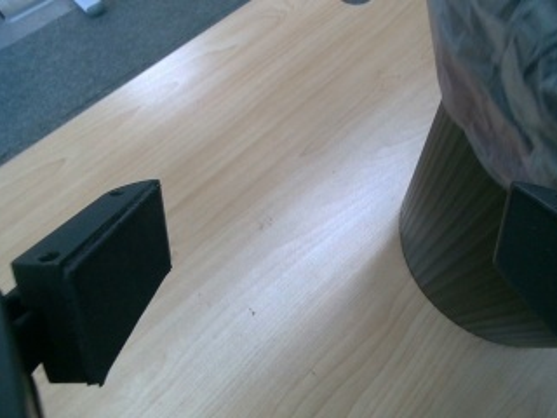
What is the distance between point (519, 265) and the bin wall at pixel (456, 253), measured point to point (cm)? Estimated: 14.7 cm.
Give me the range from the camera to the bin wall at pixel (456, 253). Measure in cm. That's 22.3 cm.
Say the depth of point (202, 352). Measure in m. The depth is 0.320 m.
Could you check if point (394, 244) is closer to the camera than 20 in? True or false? true
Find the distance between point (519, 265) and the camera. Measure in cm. It's roughly 8.6 cm from the lens.
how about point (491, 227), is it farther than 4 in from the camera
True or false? true
